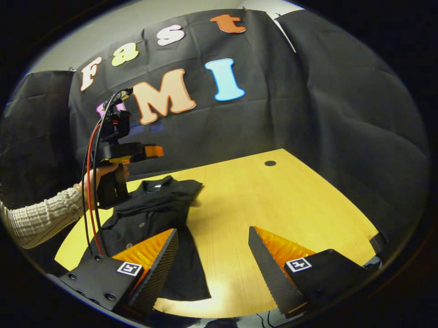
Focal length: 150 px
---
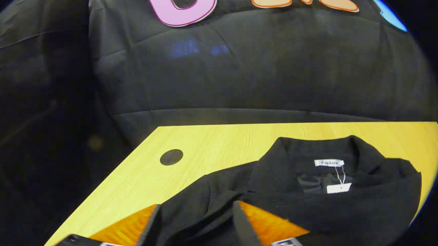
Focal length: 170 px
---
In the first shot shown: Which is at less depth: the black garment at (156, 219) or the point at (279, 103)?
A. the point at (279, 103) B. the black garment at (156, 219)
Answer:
B
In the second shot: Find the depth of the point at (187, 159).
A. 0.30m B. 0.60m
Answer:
A
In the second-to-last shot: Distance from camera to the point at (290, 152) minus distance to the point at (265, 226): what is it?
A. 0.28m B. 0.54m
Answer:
B
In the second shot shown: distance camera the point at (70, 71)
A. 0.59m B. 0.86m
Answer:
A
